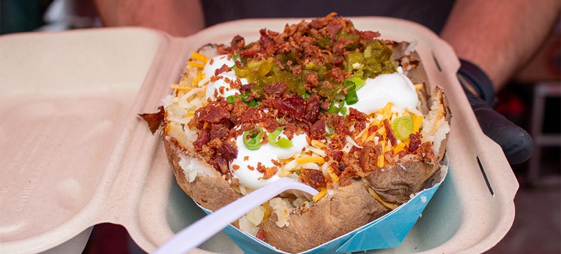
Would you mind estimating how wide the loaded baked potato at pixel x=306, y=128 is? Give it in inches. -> 5.6
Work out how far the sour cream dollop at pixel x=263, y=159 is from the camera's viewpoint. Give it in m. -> 0.402
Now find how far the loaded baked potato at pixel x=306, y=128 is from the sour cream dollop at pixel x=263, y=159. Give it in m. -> 0.030
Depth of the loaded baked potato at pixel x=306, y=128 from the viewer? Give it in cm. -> 41.6
